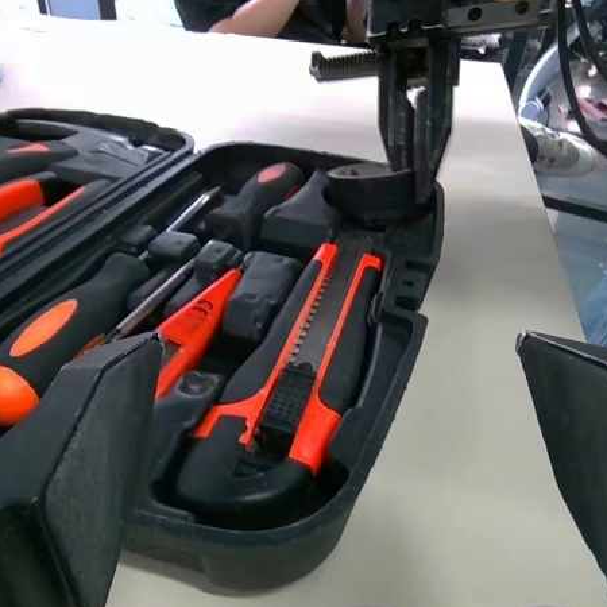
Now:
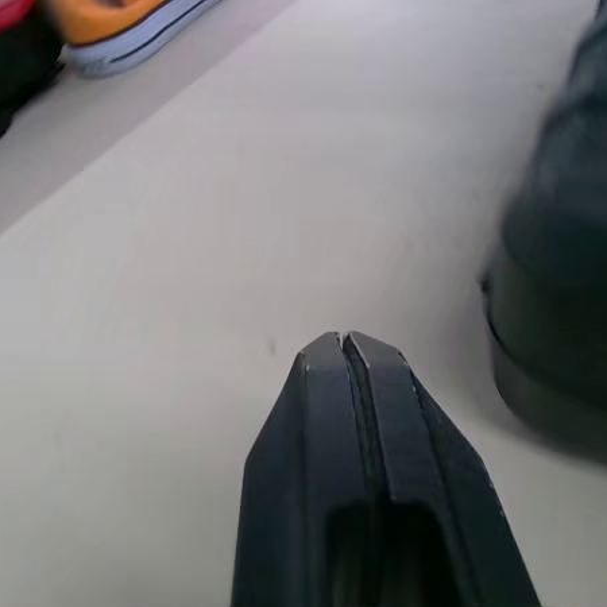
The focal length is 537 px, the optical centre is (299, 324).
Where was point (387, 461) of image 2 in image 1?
on the gripper
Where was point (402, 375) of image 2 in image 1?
on the gripper
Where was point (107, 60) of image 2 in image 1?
out of view
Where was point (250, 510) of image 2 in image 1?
on the gripper
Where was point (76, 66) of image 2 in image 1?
out of view
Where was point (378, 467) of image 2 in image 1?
on the gripper
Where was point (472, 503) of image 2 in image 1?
on the gripper
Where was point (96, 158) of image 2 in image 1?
out of view
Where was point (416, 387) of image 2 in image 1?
on the gripper
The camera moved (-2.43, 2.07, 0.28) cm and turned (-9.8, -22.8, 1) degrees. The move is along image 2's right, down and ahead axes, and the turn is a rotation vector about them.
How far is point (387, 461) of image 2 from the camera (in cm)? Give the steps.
Match in image 1: it moves with the camera, so can't triangulate
Depth ≈ 6.2 cm
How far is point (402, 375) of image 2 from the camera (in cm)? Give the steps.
Match in image 1: it moves with the camera, so can't triangulate
Depth ≈ 7.5 cm
